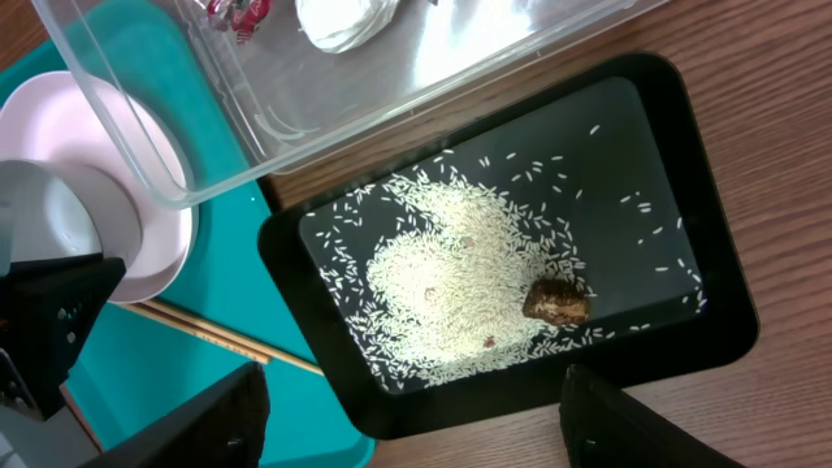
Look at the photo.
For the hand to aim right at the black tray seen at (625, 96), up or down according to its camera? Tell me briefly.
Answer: Up, in the image.
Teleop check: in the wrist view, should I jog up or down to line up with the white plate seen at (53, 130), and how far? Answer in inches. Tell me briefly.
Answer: Nudge it 0.2 inches up.
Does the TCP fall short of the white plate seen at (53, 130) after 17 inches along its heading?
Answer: no
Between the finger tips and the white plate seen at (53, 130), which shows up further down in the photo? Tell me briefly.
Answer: The finger tips are further down in the photo.
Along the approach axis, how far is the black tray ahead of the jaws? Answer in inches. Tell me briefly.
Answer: 7.4 inches along the approach axis.
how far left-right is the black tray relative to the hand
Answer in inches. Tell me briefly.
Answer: That's 4.9 inches right.
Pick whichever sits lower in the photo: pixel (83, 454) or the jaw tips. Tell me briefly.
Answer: In the photo, pixel (83, 454) appears lower than the jaw tips.
